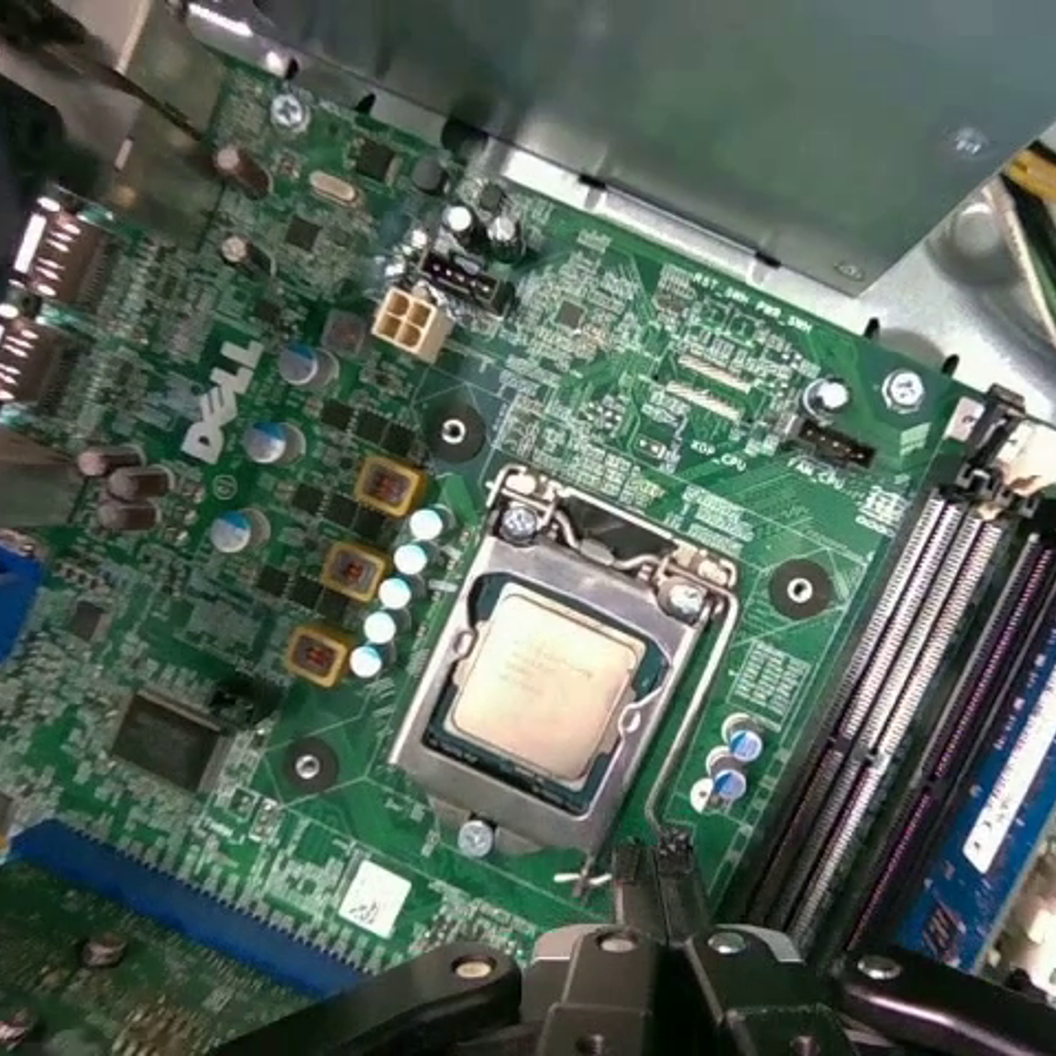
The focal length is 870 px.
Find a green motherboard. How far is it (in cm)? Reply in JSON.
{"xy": [181, 709], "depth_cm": 17.9}
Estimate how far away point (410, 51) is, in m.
0.15
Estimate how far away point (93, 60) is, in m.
0.15
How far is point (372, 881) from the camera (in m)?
0.18
